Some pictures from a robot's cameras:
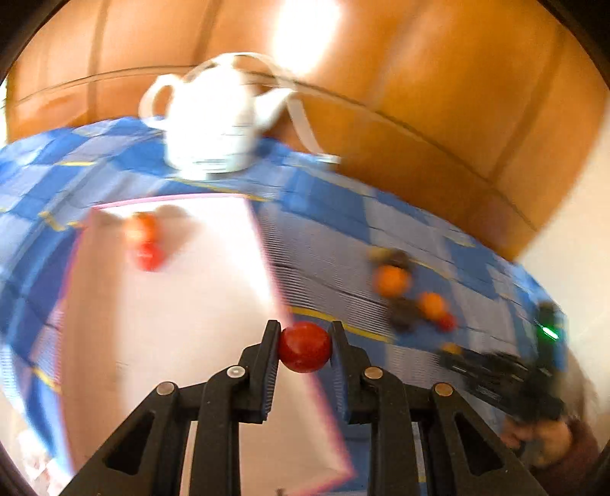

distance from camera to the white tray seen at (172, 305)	180 mm
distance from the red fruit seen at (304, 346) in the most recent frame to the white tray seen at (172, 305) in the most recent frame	140 mm
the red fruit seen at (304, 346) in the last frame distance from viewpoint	101 mm
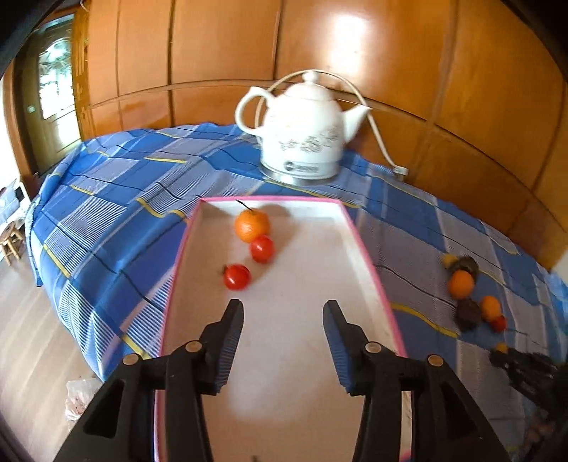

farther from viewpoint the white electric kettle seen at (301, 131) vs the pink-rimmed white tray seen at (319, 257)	the white electric kettle
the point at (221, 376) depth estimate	69 mm
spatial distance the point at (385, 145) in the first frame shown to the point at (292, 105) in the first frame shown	219 mm
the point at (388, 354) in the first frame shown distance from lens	223 mm
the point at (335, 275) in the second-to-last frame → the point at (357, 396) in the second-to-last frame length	209 mm
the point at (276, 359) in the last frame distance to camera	162 mm
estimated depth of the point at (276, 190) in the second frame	343 mm
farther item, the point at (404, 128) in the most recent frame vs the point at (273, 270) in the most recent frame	the point at (404, 128) in the most recent frame
